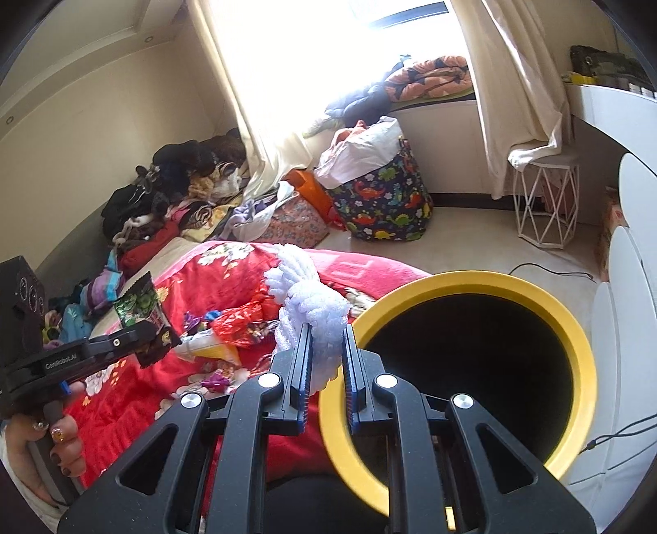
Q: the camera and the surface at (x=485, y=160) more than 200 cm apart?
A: Nope
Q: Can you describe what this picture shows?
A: A black gripper holds a fluffy white item near a dark bin with a yellow rim, beside a red floral cover strewn with wrappers, with a heap of clothes and a curtained window behind.
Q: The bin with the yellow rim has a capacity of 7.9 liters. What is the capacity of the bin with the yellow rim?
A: 7.9 liters
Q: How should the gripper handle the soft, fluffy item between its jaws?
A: Hold it with a light but steady squeeze so it doesn't slip or get pulled out of shape.
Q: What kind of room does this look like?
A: A cluttered bedroom
